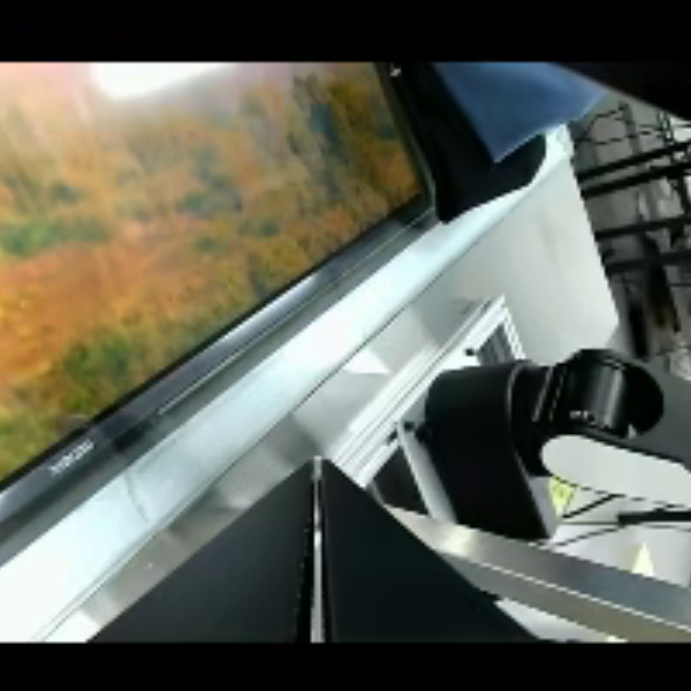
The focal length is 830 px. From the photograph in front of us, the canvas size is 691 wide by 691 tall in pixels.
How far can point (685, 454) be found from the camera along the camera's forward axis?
525mm

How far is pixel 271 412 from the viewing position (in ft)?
1.745

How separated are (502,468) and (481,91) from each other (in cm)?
31.9

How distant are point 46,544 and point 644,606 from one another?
0.271 meters

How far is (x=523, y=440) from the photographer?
23.90 inches

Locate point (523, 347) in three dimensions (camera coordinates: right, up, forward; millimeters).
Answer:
(186, -2, 877)

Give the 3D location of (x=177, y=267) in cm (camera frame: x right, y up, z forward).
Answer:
(-10.5, 4.9, 51.7)

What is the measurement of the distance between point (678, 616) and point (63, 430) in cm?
30.5

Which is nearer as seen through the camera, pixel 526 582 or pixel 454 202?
pixel 526 582

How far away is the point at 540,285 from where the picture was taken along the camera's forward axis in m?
0.936

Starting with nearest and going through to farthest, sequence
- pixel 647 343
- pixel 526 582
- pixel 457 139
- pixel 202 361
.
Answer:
1. pixel 526 582
2. pixel 202 361
3. pixel 457 139
4. pixel 647 343

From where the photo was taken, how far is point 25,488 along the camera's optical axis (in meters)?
0.409

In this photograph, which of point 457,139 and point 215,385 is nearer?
point 215,385

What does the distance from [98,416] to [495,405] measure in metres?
0.293

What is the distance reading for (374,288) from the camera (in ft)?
2.160

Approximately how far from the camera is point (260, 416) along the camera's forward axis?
0.524 metres

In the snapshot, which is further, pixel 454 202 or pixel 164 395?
pixel 454 202

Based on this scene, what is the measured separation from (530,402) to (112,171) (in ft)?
1.088

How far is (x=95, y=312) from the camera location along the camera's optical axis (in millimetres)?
460

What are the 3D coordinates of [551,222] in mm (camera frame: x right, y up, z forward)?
(240, 144, 985)

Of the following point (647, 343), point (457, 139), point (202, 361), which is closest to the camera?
point (202, 361)

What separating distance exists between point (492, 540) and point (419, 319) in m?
0.317

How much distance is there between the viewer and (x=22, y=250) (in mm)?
429
